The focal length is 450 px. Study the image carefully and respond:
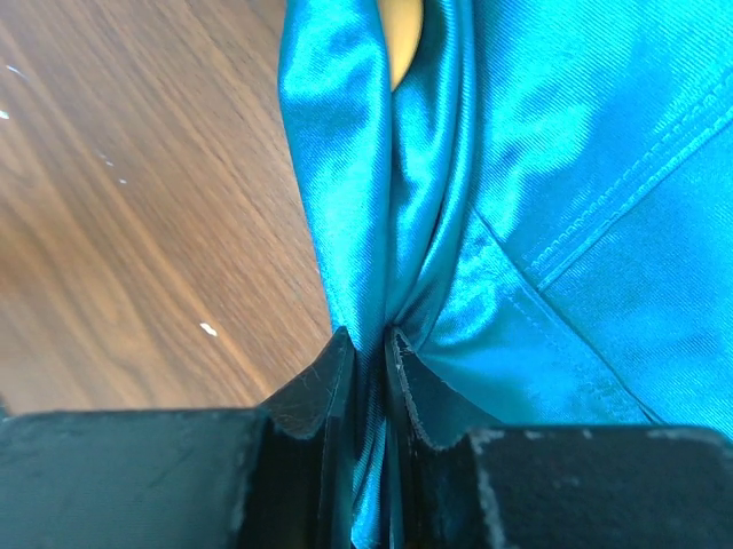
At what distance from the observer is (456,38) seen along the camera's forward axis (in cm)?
11.2

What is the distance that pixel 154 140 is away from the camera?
17.6 centimetres

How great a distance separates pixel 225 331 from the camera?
7.48 inches

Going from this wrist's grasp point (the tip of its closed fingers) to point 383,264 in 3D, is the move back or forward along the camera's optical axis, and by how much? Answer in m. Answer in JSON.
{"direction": "back", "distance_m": 0.023}

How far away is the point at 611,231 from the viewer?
115mm

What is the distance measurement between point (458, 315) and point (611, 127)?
6.4cm

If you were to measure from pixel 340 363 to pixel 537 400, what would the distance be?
6.6 cm

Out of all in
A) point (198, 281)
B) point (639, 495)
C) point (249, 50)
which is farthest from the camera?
point (198, 281)

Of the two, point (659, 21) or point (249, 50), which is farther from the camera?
point (249, 50)

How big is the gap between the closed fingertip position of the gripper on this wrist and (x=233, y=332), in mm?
70

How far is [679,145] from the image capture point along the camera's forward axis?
0.337 ft

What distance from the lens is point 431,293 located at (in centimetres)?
13.6

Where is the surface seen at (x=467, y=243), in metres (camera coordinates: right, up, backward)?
(0.027, 0.011, -0.131)

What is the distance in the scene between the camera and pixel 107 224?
0.20 metres

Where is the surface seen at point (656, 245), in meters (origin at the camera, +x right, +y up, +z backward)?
(0.070, 0.009, -0.111)

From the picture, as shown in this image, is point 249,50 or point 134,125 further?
point 134,125

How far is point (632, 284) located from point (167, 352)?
0.19 m

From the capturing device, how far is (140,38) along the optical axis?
164 millimetres

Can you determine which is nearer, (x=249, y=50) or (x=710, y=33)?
(x=710, y=33)

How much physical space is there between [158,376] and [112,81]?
0.13 m

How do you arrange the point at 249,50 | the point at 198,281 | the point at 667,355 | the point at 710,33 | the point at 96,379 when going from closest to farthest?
the point at 710,33 → the point at 667,355 → the point at 249,50 → the point at 198,281 → the point at 96,379

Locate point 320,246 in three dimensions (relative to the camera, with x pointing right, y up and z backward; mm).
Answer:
(-16, 10, -130)

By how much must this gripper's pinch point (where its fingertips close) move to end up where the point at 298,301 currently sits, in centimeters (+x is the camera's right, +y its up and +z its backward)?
(-2.7, 1.1, -1.8)

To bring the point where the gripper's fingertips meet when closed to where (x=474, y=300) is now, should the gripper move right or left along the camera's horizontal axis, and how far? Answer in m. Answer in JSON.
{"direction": "right", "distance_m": 0.031}

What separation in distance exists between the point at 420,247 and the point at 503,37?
0.06 metres

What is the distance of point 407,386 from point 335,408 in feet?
0.06

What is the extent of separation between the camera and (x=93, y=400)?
0.845 feet
